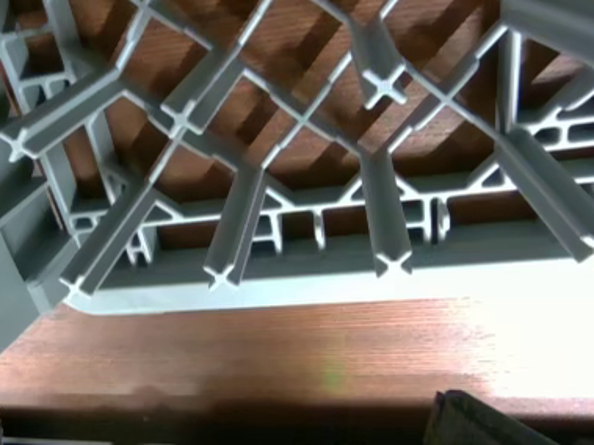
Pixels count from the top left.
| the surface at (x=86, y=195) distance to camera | 251 mm |
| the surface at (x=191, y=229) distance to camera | 256 mm |
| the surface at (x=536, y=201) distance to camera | 178 mm |
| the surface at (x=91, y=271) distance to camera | 171 mm |
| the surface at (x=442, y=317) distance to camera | 287 mm |
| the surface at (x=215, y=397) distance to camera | 327 mm |
